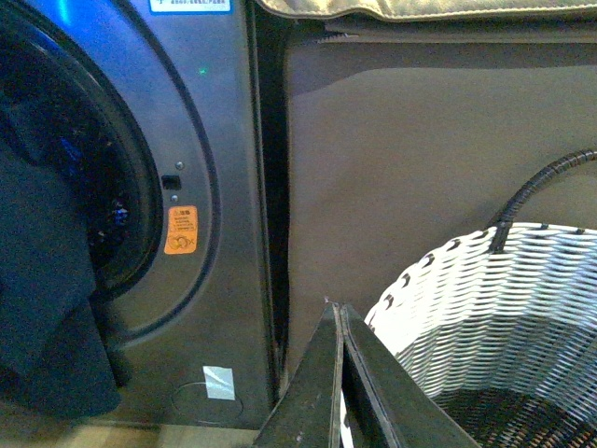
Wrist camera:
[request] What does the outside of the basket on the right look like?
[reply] It has a pale woven rope texture with small dark marks between the strands.
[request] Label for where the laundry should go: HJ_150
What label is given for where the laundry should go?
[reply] The label for where the laundry should go is HJ_150.
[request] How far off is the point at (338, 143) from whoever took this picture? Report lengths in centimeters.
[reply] 35.1 centimeters.
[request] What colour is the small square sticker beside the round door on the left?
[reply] Orange
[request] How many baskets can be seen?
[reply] There is one basket.
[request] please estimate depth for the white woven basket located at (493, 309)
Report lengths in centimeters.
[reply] 42.4 centimeters.
